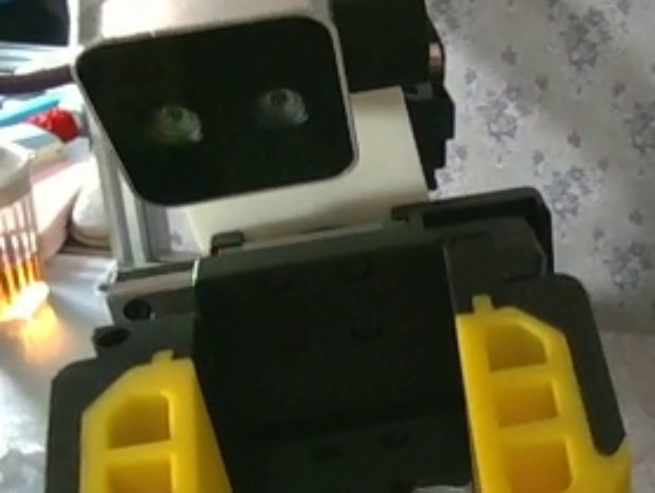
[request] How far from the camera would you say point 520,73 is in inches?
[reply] 27.8
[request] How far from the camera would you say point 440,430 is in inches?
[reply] 8.1
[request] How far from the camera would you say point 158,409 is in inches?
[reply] 6.8
